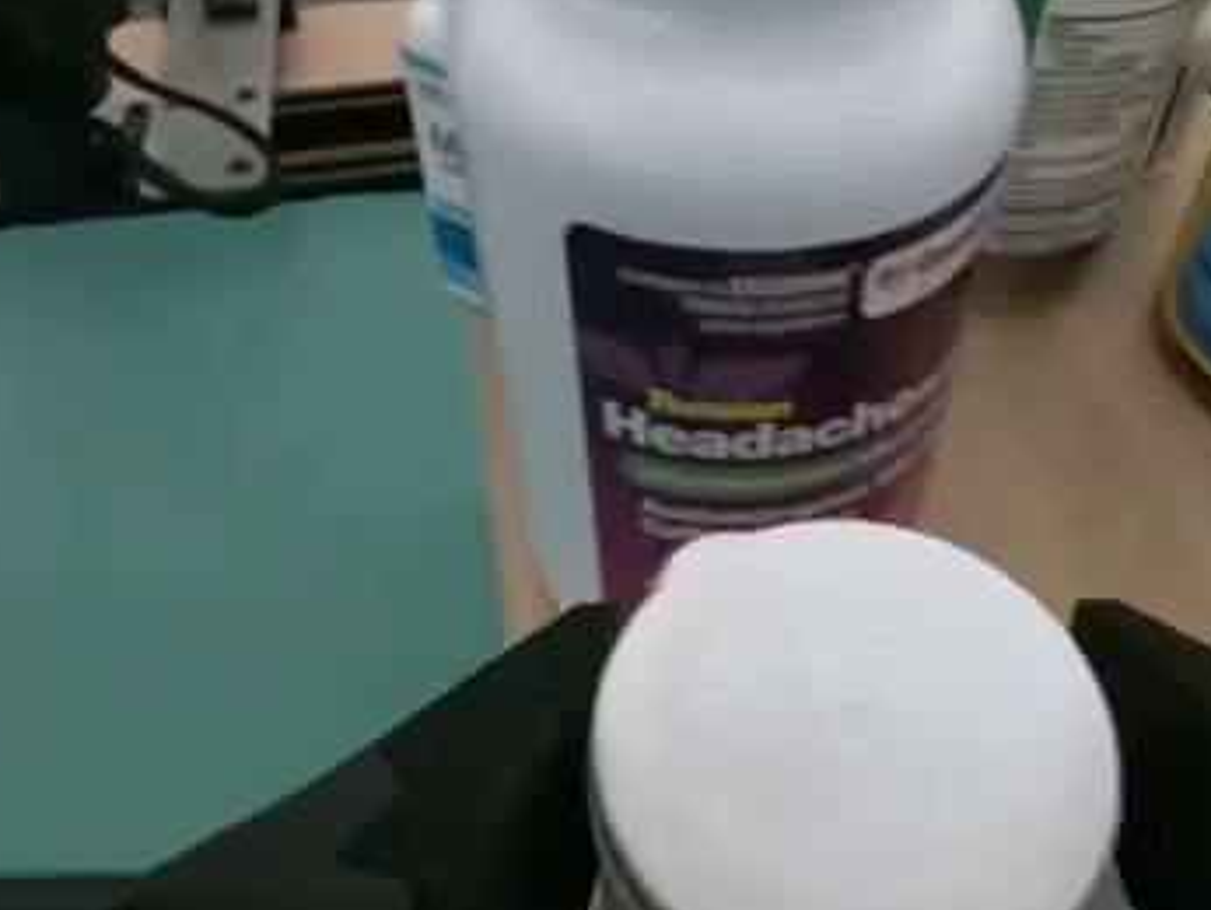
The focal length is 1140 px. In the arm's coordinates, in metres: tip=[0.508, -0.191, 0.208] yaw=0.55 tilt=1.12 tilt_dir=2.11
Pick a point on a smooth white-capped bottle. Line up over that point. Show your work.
Smooth white-capped bottle: at (852, 733)
Where the gripper would land: (843, 643)
Offset right in the image ≈ -0.001 m
Offset up in the image ≈ -0.019 m
Image right, in the arm's axes = (cos(yaw), sin(yaw)) = (cos(0.55), sin(0.55)) = (0.853, 0.523)
Image up, in the arm's axes = (-sin(yaw), cos(yaw)) = (-0.523, 0.853)
Move = offset right × image right + offset up × image up = -0.001 × (0.853, 0.523) + (-0.019) × (-0.523, 0.853) = (0.009, -0.017) m
Goal = tip + move = (0.508, -0.191) + (0.009, -0.017) = (0.517, -0.208) m
Length of the move = √(0.009² + (-0.017)²) = 0.019 m
Already lined up (within 0.02 m)? 0.019 < 0.02, so yes
